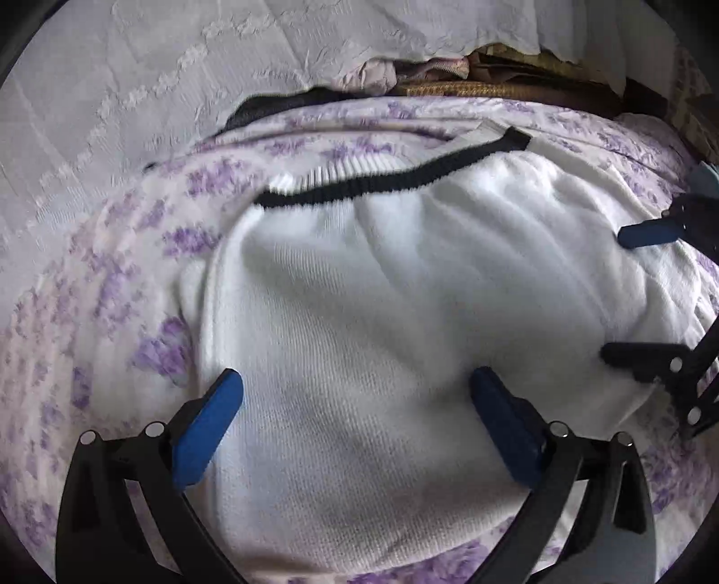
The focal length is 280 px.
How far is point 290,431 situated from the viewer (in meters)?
0.096

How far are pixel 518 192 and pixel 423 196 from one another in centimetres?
7.1

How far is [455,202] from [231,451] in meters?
0.184

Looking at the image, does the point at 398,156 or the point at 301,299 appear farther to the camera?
the point at 398,156

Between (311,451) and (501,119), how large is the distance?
0.345 metres

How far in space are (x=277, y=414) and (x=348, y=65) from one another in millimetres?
486

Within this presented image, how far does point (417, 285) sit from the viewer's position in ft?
0.421

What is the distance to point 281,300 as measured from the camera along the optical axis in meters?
0.138

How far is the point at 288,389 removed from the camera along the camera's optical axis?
10.7 cm

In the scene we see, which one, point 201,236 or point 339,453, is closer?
point 339,453

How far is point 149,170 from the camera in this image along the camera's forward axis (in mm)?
309

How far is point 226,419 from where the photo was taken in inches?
3.51

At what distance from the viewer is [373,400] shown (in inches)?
3.95

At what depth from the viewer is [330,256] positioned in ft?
0.495

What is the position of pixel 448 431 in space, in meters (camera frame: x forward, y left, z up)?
(0.091, -0.035, -0.051)

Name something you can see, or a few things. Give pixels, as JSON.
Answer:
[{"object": "purple-flowered sheet", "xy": [90, 288]}]

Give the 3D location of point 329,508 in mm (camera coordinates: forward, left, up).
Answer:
(77, 9, -76)
